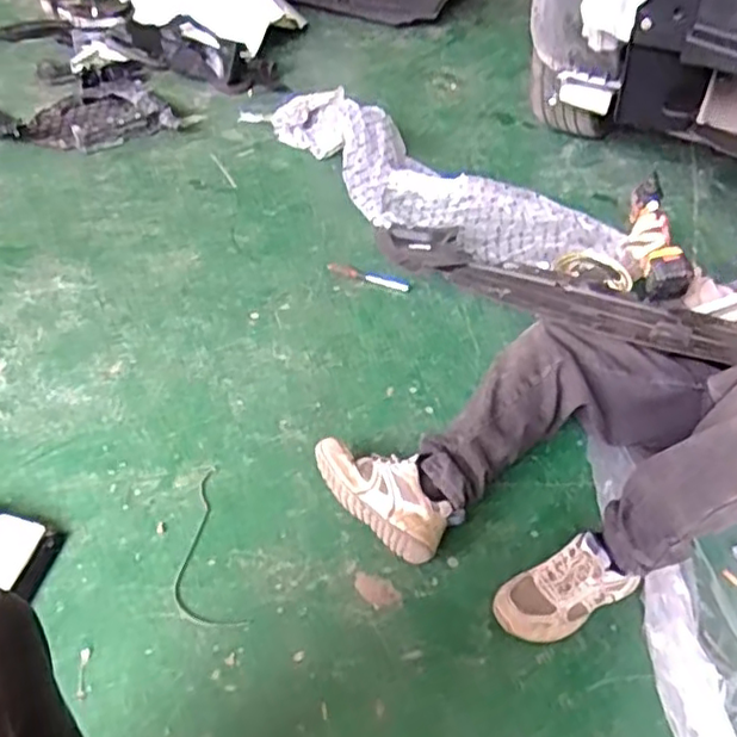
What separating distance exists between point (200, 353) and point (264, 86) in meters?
1.275

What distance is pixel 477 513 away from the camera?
51.30 inches

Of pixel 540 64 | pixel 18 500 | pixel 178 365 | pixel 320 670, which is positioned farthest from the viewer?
pixel 540 64

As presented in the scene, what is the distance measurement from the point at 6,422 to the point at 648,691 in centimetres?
119.1

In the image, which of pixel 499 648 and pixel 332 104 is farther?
pixel 332 104

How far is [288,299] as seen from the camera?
169.8 centimetres

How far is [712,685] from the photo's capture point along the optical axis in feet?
3.344

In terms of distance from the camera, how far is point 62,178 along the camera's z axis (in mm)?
2058

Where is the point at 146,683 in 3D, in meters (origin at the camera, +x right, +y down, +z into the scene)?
(-0.315, 0.446, 1.053)

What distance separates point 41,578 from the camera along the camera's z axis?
1171mm

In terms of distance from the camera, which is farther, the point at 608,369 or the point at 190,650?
the point at 608,369

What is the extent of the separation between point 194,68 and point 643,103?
1512mm

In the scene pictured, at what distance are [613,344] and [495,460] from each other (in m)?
0.286

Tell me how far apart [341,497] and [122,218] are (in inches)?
43.78

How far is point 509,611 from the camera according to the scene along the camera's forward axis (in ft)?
3.691

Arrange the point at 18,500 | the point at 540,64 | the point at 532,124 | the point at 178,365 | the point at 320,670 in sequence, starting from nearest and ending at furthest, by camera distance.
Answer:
the point at 320,670
the point at 18,500
the point at 178,365
the point at 540,64
the point at 532,124

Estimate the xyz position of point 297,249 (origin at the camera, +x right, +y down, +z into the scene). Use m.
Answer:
(-0.175, -0.292, 1.833)

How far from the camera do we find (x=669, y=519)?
1.032m

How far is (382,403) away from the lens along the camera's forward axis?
1.473 meters

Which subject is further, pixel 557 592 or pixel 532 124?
pixel 532 124

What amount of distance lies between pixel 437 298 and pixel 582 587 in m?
0.773

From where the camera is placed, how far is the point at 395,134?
6.804 feet

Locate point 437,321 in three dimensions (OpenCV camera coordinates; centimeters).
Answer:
(15.2, -10.4, 164.9)
